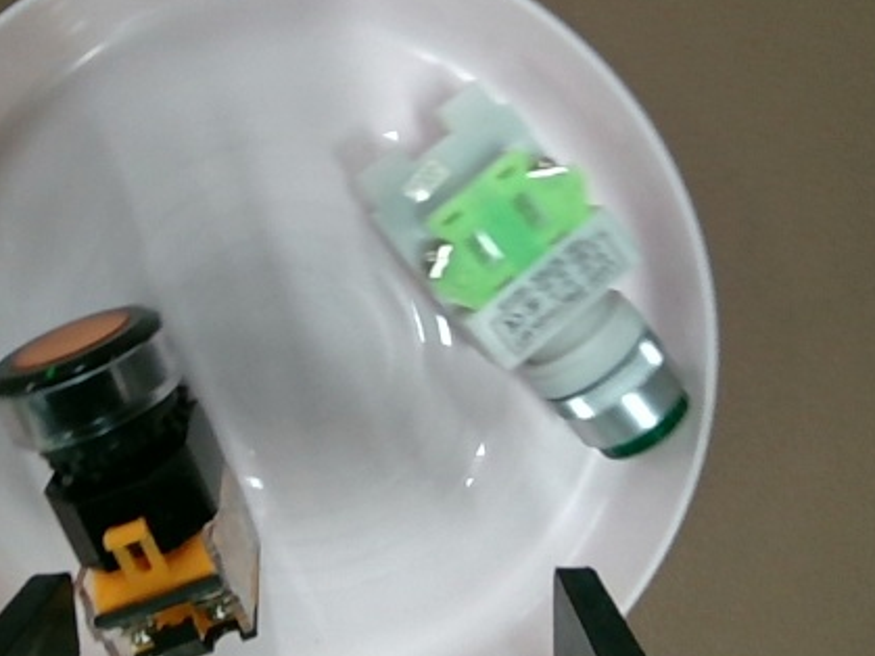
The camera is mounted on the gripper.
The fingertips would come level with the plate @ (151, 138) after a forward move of 0.024 m.
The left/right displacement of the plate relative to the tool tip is 0.036 m left.
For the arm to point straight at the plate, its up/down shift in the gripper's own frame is 0.091 m up.
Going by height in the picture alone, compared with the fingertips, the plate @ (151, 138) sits higher.
